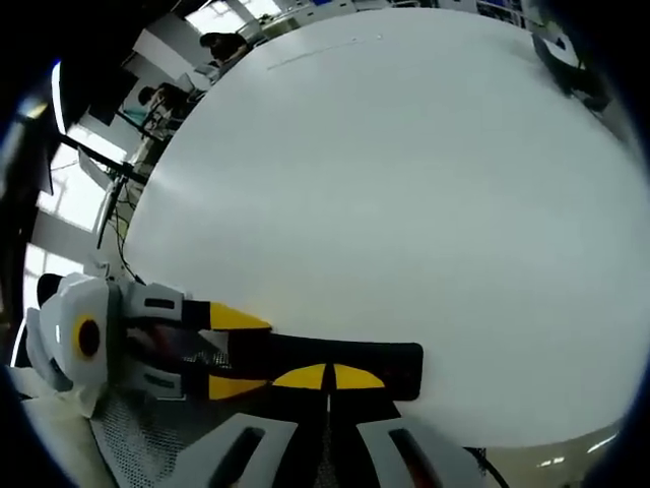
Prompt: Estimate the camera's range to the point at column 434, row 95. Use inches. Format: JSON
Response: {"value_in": 6.2}

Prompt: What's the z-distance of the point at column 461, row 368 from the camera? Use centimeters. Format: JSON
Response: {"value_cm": 10.2}

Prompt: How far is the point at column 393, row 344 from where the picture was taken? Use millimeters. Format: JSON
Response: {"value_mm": 114}

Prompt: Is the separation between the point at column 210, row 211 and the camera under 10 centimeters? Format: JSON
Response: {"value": false}

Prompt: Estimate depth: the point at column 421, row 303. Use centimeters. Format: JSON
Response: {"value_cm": 12.4}

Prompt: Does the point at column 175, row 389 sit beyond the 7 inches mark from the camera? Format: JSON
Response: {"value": false}

